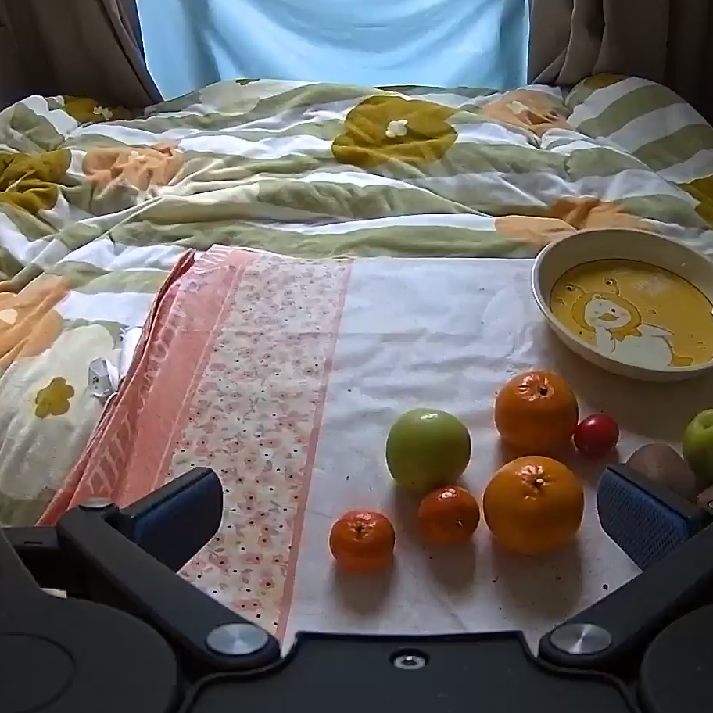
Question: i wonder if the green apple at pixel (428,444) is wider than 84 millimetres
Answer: no

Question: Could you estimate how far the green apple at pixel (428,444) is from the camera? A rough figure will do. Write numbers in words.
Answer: three hundred fifty-seven millimetres

